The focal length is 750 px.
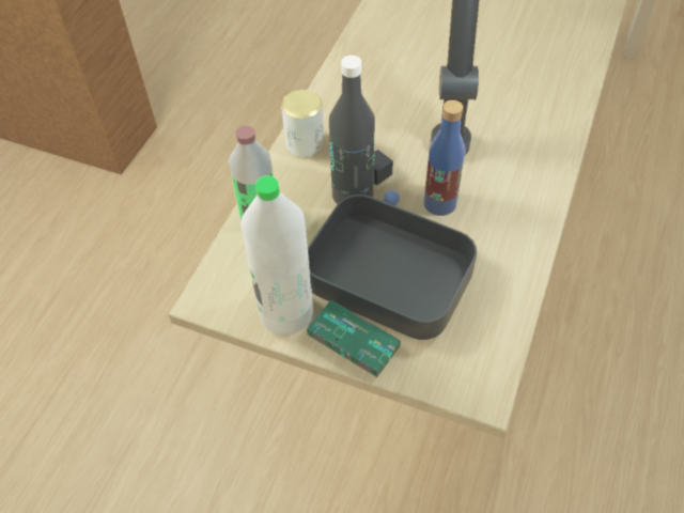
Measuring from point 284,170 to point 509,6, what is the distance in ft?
2.258

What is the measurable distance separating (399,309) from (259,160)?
329 millimetres

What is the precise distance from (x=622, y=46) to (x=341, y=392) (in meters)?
1.676

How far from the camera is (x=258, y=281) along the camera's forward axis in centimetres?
108.9

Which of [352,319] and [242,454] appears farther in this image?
[242,454]

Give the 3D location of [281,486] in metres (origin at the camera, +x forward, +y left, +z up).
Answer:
(1.754, 0.142, -0.541)

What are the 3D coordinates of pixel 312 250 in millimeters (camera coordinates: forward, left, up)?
(1245, 49, 10)

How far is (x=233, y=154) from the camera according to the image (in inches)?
47.36

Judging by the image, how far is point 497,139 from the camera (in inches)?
56.67

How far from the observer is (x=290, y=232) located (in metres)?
1.005

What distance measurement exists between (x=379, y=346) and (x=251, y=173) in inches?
13.51

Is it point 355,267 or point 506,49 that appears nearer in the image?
point 355,267

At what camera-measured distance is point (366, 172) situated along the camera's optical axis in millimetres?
1275

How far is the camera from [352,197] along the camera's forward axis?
129.0 cm

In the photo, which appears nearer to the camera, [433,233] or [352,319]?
[352,319]

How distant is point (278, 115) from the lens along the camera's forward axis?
249.2 centimetres

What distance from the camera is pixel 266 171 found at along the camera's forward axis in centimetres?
121.4
